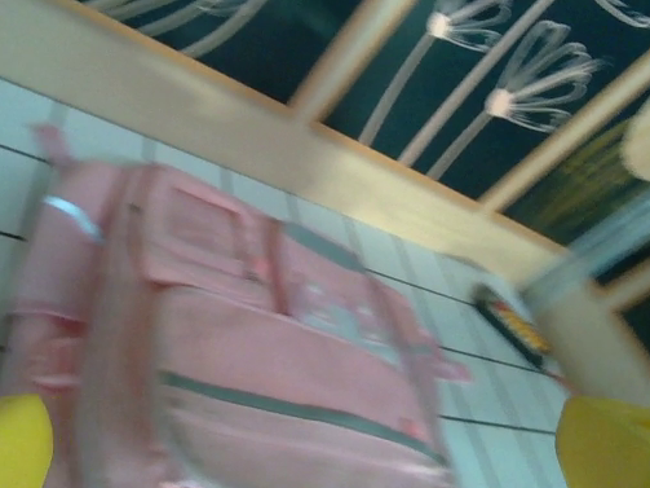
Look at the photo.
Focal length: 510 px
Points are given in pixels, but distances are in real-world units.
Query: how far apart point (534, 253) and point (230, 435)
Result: Approximately 783 millimeters
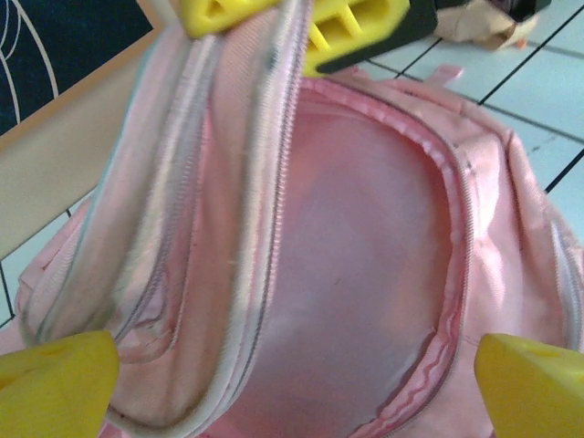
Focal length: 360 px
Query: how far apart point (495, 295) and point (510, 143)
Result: Approximately 92 millimeters
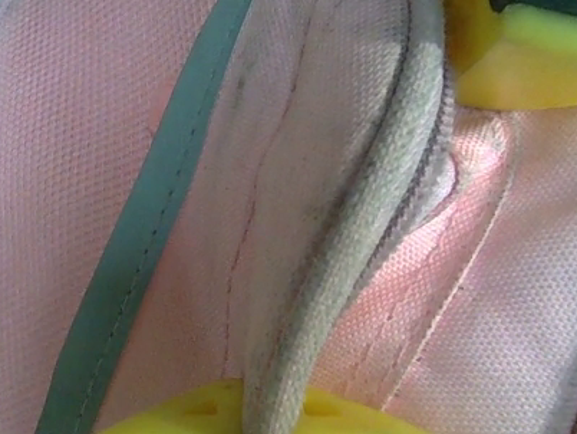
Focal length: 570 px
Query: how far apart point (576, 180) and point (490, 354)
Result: Approximately 31 millimeters
